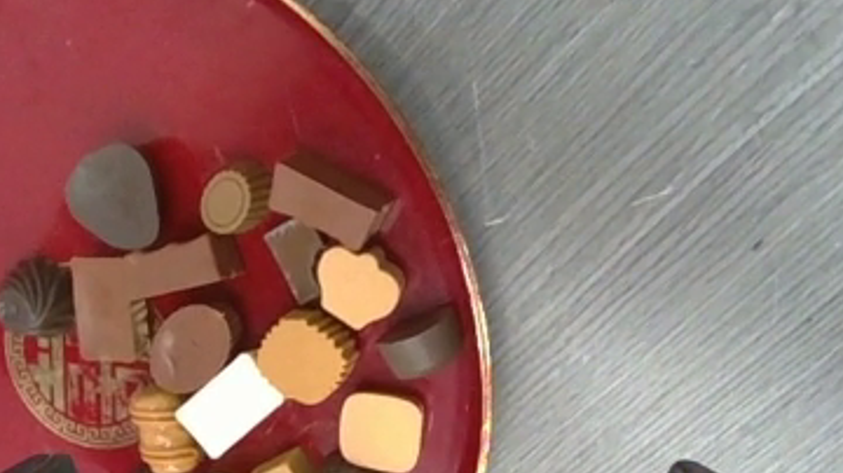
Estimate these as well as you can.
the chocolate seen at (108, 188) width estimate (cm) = 2.9
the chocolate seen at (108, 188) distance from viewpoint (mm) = 327
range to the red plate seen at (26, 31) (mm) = 341
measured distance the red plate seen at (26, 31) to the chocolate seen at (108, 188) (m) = 0.066
